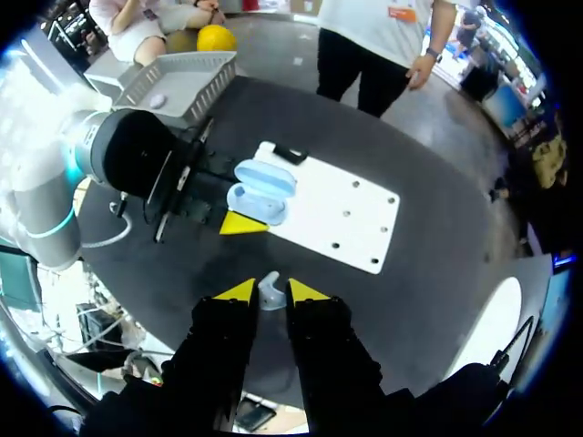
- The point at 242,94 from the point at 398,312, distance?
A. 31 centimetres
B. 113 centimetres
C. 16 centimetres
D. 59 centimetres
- D. 59 centimetres
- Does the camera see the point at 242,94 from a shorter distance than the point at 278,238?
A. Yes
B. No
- B. No
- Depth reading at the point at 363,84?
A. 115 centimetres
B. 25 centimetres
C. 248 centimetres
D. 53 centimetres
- D. 53 centimetres
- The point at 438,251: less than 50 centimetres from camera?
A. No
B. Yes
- B. Yes
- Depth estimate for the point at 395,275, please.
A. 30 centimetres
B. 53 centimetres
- A. 30 centimetres
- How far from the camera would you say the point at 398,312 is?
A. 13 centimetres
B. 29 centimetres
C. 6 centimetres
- B. 29 centimetres
